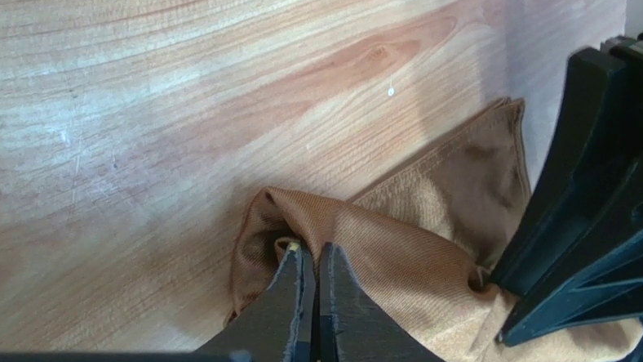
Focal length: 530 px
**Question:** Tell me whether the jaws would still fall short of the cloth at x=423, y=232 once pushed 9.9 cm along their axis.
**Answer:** No.

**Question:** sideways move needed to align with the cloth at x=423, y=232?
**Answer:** Right 4.1 cm.

